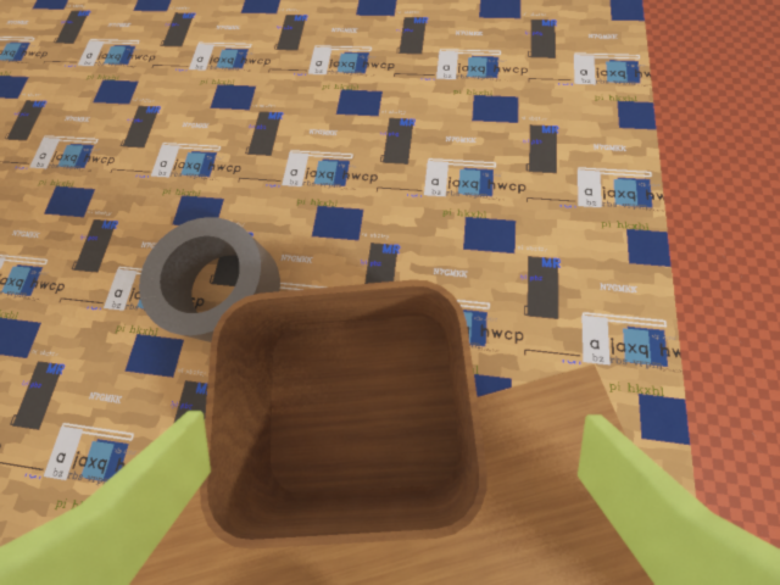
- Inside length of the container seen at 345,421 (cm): 17 cm
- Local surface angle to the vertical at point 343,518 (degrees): 0°
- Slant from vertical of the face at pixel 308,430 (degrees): 90°
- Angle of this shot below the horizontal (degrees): 73°
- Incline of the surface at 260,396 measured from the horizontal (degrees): 90°
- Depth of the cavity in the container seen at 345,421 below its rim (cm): 10 cm
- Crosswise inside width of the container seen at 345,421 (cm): 15 cm
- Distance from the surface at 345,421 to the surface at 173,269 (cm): 22 cm
